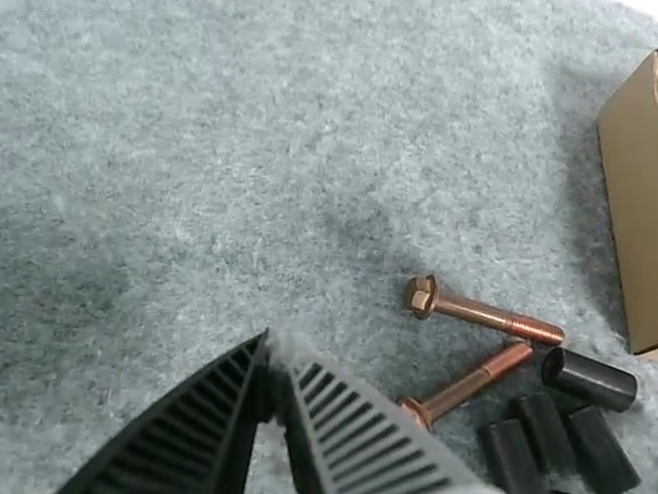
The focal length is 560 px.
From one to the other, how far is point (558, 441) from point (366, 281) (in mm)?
101

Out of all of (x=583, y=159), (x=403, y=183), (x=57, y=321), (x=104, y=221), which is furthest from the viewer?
(x=583, y=159)

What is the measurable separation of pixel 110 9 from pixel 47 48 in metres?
0.043

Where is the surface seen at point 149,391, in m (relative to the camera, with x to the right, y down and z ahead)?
(-0.069, 0.056, 0.212)

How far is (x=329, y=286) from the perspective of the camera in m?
0.250

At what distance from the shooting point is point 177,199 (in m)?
0.253

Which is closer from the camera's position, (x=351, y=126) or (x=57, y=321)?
(x=57, y=321)

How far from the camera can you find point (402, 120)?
1.003 feet

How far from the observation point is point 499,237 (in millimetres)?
283

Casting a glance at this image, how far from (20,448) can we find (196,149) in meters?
0.148

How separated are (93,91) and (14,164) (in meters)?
0.054

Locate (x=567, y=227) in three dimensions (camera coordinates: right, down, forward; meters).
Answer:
(0.123, -0.010, 0.296)

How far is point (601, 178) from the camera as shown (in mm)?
318

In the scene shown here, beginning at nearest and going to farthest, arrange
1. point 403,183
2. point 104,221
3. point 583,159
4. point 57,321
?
point 57,321
point 104,221
point 403,183
point 583,159

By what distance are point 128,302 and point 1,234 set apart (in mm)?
60

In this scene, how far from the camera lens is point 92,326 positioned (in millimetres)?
219

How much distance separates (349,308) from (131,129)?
135 mm

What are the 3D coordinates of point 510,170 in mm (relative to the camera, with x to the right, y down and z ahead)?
(97, -41, 306)

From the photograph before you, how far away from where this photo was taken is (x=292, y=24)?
1.057ft

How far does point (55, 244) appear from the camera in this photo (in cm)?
23.1

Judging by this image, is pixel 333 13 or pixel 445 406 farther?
pixel 333 13

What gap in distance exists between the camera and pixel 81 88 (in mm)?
270

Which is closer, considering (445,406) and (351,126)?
(445,406)
